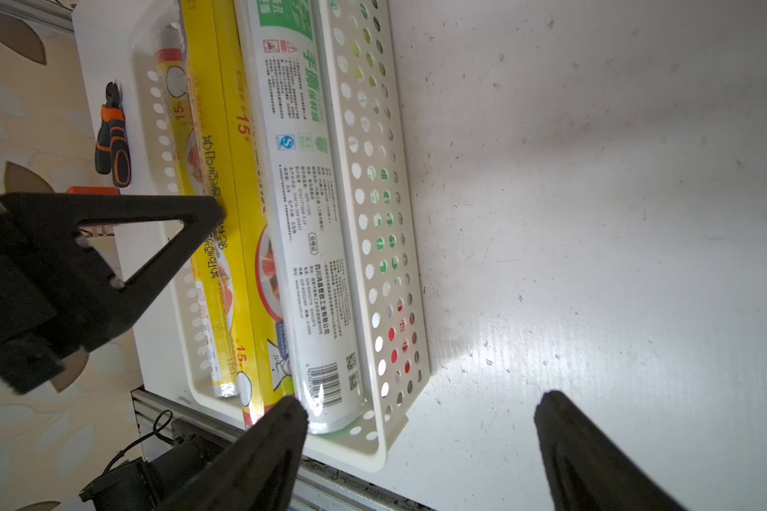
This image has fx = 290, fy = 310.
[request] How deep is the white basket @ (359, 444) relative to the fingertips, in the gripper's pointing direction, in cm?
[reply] 5.5 cm from the fingertips.
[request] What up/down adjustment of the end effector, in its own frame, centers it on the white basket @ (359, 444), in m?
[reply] It's 0.104 m down.
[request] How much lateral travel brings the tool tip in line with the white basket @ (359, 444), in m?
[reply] Should be 0.036 m to the left.
